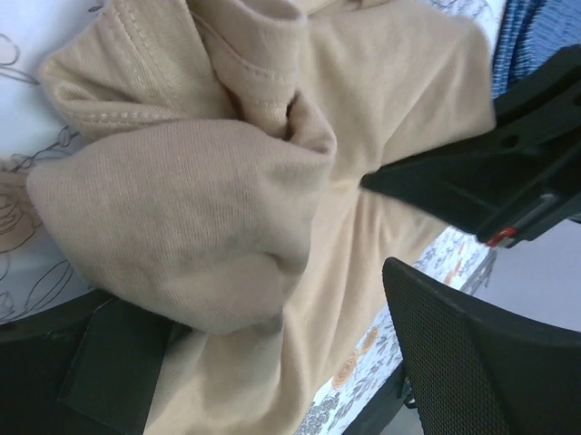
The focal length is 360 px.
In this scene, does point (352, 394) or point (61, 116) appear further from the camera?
point (352, 394)

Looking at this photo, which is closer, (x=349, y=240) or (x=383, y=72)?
(x=383, y=72)

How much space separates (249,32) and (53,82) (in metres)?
0.057

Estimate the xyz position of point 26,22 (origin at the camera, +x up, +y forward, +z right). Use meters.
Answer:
(0.052, 0.093, -0.067)

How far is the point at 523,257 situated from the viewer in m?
0.695

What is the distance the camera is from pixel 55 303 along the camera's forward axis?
12.1cm

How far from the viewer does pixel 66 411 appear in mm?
73

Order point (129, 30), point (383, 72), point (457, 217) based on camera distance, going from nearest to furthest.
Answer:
point (129, 30) < point (383, 72) < point (457, 217)

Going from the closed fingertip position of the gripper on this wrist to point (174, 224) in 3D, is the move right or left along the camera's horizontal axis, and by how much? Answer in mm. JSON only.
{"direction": "left", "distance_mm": 27}

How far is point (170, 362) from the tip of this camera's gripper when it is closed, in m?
0.063

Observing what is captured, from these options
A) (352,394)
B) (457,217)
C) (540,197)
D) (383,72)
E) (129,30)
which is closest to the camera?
(129,30)

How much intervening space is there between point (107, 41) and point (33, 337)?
7.8cm

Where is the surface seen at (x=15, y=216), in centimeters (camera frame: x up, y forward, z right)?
(0.1, 10.5, -8.0)

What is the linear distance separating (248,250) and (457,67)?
5.93 inches

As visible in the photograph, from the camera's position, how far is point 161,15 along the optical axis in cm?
10.0

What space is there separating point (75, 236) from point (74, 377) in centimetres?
3.3

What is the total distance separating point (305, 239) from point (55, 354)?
0.260 feet

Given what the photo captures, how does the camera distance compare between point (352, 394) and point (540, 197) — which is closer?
point (540, 197)

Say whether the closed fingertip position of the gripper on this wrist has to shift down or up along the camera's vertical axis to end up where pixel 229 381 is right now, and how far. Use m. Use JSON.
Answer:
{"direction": "down", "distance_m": 0.059}

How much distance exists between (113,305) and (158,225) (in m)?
0.024

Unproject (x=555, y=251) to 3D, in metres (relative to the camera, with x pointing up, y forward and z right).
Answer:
(-0.057, 0.649, 0.502)

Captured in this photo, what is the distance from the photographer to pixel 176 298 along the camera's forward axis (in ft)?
0.324

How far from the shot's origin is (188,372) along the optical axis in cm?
16.0

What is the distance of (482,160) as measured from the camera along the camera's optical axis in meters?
0.192

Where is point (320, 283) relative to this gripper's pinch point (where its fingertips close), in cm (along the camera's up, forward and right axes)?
(-1.7, 5.2, 2.2)

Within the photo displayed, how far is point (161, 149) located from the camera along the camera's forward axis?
9.5cm

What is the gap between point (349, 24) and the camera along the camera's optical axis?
155 millimetres
